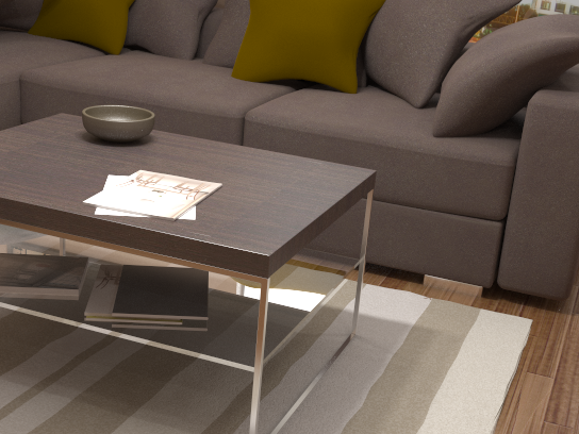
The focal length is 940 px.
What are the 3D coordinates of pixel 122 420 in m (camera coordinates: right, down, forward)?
(-0.43, 0.53, 2.43)

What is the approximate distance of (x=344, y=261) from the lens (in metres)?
2.92

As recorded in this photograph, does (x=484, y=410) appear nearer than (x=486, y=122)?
Yes

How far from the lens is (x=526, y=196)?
3257mm

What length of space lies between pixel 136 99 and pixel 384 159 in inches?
40.0

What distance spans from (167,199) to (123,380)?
0.57 metres

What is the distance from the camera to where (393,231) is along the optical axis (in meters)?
3.47

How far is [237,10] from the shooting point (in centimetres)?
431

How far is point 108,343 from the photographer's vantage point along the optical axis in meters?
2.84

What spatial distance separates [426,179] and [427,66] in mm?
574

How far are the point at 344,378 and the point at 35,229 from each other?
100 centimetres

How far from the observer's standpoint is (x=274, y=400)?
8.49 feet

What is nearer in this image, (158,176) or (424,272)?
(158,176)

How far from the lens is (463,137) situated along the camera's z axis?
3408mm

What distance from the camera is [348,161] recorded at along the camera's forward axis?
3.45 meters

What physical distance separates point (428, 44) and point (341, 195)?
1.37 m

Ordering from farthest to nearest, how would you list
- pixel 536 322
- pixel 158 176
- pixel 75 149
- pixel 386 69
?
pixel 386 69
pixel 536 322
pixel 75 149
pixel 158 176

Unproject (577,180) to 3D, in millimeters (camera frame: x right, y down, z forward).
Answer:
(973, -124, 3180)

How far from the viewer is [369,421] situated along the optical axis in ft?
8.28

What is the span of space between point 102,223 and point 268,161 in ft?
2.46

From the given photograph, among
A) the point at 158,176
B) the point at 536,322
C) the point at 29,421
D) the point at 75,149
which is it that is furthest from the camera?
the point at 536,322

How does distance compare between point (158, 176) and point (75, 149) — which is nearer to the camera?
point (158, 176)

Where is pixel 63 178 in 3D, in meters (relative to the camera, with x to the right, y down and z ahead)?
(-0.60, -0.10, 2.51)
